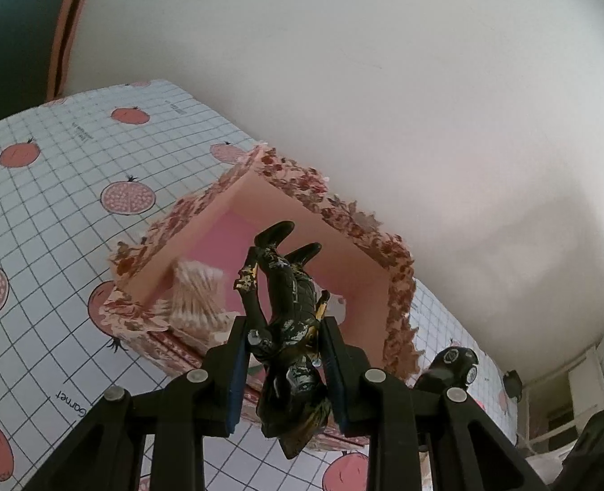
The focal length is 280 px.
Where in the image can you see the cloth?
[15, 304]

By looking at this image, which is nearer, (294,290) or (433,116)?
(294,290)

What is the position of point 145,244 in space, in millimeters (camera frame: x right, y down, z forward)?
(-98, -1, 154)

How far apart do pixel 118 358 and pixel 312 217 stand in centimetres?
26.4

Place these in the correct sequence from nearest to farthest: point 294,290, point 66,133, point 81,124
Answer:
point 294,290 < point 66,133 < point 81,124

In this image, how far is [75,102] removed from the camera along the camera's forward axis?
32.6 cm

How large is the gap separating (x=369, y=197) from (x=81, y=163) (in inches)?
20.61

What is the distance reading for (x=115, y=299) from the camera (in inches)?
5.26

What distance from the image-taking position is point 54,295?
174 mm

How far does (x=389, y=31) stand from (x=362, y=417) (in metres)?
0.568

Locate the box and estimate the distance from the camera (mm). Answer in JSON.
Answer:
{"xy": [396, 300], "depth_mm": 293}

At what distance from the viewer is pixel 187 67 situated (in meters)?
0.560

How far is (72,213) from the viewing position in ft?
0.752

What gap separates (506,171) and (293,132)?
0.452 metres

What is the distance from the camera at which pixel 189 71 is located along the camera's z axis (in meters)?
0.563

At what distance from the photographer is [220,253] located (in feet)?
1.019

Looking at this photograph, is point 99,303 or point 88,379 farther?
point 99,303

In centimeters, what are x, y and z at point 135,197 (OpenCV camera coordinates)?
(-20.5, -6.2, 29.4)

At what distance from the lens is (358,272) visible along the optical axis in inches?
14.09
